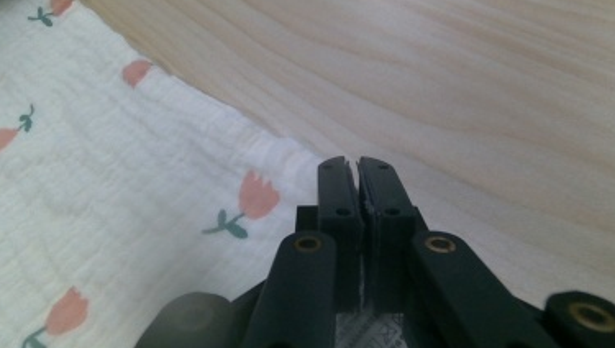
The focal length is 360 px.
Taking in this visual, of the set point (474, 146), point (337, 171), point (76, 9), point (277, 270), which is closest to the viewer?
point (277, 270)

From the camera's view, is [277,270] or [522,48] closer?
[277,270]

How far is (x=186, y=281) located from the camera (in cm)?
12.3

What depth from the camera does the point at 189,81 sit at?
0.540 ft

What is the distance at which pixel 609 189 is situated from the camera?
10.1cm

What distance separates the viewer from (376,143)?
0.417 ft

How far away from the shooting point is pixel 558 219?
0.102 m

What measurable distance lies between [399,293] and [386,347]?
0.014 meters

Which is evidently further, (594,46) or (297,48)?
(297,48)

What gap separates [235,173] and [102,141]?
70 millimetres

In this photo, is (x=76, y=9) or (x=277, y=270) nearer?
(x=277, y=270)

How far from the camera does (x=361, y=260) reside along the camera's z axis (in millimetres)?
81

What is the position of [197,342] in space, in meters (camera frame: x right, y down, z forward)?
(-0.016, 0.024, 0.051)

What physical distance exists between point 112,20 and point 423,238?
0.211 m

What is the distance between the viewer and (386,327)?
0.269 feet

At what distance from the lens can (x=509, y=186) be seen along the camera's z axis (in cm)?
10.9

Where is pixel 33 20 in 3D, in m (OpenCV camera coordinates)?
(-0.168, -0.094, 0.221)

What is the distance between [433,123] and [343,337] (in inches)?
3.09

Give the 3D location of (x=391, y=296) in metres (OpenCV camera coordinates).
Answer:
(0.018, 0.026, 0.077)

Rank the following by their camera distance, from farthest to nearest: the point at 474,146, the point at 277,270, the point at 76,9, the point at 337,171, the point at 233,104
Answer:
the point at 76,9
the point at 233,104
the point at 474,146
the point at 337,171
the point at 277,270

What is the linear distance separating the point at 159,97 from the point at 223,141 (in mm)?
45

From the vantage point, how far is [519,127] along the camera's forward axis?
0.381 ft

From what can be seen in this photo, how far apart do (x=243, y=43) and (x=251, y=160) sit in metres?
0.063
